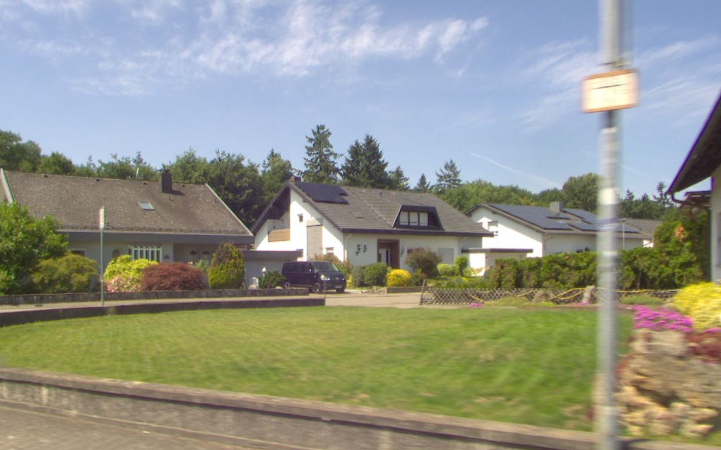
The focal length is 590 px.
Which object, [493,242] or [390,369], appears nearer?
[390,369]

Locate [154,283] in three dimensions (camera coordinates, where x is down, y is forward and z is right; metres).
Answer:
(2.83, 28.81, -10.52)

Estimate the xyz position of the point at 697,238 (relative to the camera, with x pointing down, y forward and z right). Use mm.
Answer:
(503, 21627, 11416)

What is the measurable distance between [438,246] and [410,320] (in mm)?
37114

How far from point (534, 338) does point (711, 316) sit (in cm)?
217

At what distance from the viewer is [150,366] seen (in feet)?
27.7

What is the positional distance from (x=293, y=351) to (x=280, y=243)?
136 feet

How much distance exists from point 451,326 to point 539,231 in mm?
45677

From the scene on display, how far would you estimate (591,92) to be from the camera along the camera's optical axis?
3.48 metres

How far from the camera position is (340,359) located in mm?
8429

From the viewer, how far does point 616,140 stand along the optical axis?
3.45m

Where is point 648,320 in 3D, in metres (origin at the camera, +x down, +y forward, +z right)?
(1.28, 8.44, 3.88)

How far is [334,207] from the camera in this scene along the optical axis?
46365 mm

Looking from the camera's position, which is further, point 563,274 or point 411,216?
point 411,216

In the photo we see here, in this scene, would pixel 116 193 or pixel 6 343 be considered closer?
pixel 6 343

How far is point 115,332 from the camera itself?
12.5 metres

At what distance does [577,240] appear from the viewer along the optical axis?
2319 inches

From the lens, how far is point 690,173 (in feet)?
51.2

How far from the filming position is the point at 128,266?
102 ft

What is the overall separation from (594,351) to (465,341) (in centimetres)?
220

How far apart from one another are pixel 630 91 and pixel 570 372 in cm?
422

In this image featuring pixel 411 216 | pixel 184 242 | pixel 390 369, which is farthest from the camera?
pixel 411 216

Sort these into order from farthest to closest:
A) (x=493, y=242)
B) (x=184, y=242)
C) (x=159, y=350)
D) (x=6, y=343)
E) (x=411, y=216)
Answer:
(x=493, y=242) → (x=411, y=216) → (x=184, y=242) → (x=6, y=343) → (x=159, y=350)
